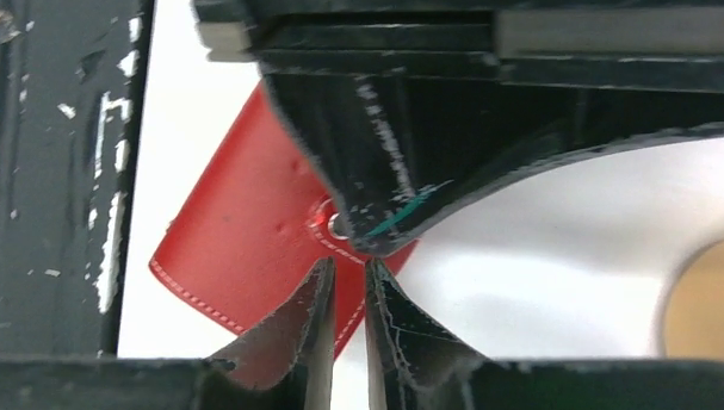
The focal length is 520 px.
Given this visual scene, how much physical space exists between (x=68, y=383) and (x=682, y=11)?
7.2 cm

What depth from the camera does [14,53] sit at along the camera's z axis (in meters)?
0.184

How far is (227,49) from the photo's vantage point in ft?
0.259

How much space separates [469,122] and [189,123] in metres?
0.119

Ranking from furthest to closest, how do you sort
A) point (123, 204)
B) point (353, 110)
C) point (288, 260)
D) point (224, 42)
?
1. point (123, 204)
2. point (288, 260)
3. point (353, 110)
4. point (224, 42)

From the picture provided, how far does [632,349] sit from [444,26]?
18.6 cm

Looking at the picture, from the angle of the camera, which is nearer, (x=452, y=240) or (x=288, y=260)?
(x=288, y=260)

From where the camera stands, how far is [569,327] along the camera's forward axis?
0.210m

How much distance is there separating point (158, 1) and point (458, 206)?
0.445 ft

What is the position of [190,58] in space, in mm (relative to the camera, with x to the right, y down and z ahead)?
(-63, -54, 189)

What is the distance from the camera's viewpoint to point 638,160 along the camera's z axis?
0.202 meters

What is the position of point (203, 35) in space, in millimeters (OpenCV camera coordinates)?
(-24, -26, 78)

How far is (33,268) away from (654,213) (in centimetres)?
24.3

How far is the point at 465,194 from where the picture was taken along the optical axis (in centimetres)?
12.2

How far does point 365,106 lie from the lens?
106mm

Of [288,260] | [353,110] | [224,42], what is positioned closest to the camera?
[224,42]

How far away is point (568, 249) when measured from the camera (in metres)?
0.206

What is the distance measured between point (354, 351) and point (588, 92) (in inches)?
5.75

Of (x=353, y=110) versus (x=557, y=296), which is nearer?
(x=353, y=110)

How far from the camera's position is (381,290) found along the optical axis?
0.114 metres

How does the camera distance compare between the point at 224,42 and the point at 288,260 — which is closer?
the point at 224,42

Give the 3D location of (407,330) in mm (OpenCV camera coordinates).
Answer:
(8, 22, 91)

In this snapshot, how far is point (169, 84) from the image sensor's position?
189mm
